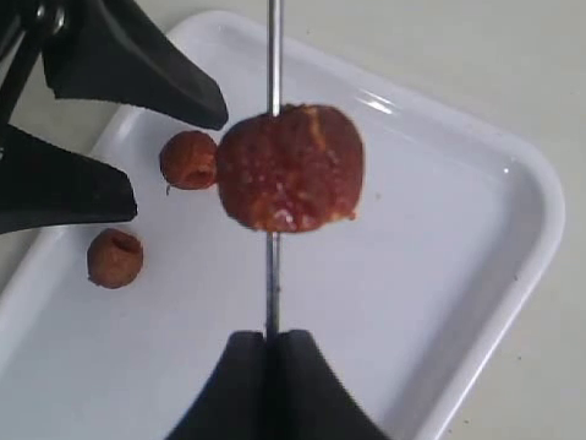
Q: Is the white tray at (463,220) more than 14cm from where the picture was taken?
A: yes
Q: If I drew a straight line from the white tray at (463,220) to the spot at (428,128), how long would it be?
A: 3.7cm
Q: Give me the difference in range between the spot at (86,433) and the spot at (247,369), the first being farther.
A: 15.7cm
